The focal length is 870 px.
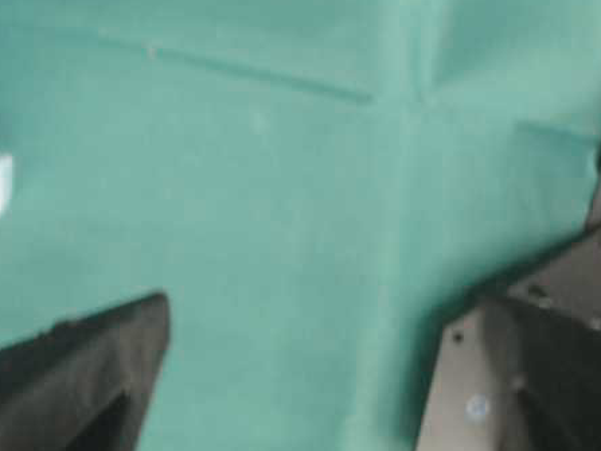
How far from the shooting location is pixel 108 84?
37.3 centimetres

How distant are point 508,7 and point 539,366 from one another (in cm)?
25.7

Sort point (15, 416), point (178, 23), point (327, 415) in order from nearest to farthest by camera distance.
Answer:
point (15, 416)
point (178, 23)
point (327, 415)

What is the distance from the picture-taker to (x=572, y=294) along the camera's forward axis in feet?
1.238

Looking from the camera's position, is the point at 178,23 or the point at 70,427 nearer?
the point at 70,427

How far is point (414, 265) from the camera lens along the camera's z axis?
1.281ft

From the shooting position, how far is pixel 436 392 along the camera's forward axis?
1.276 ft

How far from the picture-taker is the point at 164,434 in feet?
1.397

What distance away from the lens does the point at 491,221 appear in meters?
0.381

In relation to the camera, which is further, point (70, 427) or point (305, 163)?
point (305, 163)

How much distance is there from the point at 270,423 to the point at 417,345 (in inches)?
3.21

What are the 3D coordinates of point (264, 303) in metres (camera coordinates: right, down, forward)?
(-0.017, 0.036, 0.401)

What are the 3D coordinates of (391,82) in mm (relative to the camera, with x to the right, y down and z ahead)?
(38, -59, 366)

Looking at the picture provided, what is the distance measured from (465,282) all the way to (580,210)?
0.058 metres

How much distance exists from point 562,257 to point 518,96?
72mm

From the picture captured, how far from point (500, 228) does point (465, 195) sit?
0.022m

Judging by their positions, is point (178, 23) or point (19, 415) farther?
point (178, 23)

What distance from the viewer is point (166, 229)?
39.2 cm

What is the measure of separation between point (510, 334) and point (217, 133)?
253mm

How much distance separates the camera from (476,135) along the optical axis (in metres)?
0.371

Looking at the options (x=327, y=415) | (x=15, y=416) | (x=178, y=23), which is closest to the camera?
(x=15, y=416)

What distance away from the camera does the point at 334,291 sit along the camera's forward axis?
397mm

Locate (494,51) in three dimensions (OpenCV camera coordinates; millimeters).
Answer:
(79, -71, 360)
